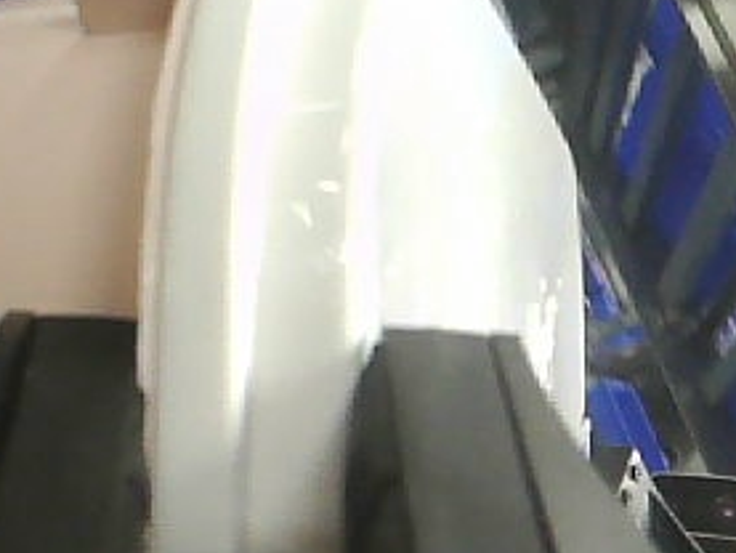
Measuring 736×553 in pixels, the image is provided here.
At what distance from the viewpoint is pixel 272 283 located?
10.7cm

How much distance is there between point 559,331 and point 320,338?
101 millimetres

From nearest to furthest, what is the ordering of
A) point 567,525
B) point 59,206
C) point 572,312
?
point 567,525, point 59,206, point 572,312

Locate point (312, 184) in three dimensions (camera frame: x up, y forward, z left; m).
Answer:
(0.008, 0.113, 0.005)

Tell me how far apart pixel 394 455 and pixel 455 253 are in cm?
6.8

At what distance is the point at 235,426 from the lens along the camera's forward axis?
10.2 cm

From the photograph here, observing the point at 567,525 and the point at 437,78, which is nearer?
the point at 567,525

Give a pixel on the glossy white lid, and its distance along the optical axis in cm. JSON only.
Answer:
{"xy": [341, 142], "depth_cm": 11.7}

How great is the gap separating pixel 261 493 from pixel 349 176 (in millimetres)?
29

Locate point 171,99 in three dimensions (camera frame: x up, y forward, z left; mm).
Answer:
(16, 116, 18)

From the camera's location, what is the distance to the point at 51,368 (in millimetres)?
100

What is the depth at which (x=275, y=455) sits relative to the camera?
0.104 metres

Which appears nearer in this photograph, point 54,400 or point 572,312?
point 54,400

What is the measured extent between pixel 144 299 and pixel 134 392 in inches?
0.60

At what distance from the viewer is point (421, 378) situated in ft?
0.349

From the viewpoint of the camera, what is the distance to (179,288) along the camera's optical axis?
10.4 centimetres

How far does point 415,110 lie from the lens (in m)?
0.155

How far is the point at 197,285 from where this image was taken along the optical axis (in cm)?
10.4
